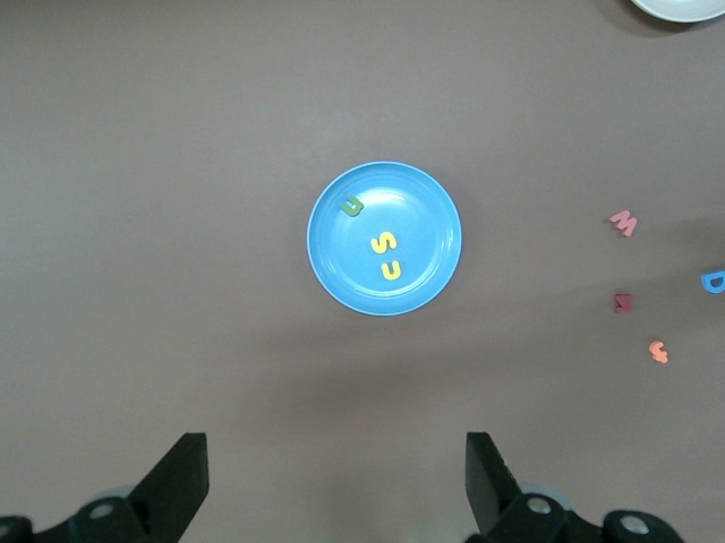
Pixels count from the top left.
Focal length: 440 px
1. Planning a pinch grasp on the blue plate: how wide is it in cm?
19.7 cm wide.
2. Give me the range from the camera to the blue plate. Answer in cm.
Looks like 57.7 cm.
